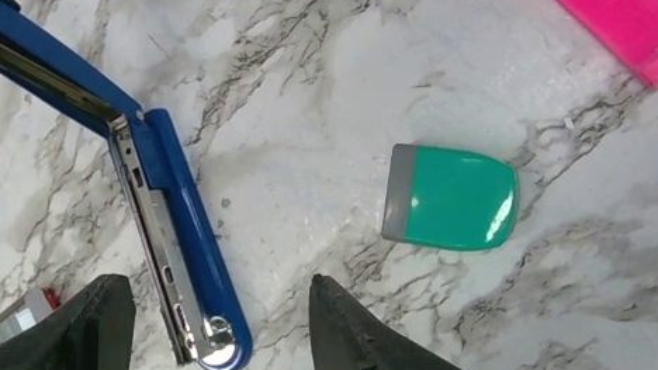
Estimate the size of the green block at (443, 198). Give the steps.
Physical span: about 5.2 cm
Opposite edges: (387, 191), (516, 208)
Apparent span = sqrt((516 - 387)^2 + (208 - 191)^2) = 130 px
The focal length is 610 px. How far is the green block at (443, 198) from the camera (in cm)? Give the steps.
Distance = focal length * physical span / apparent span = 610 * 5.2 / 130 = 24.4 cm
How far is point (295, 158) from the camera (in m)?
0.31
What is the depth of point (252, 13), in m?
0.32
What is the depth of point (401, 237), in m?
0.27
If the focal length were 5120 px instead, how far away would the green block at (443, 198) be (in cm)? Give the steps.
Distance = focal length * physical span / apparent span = 5120 * 5.2 / 130 = 204.8 cm
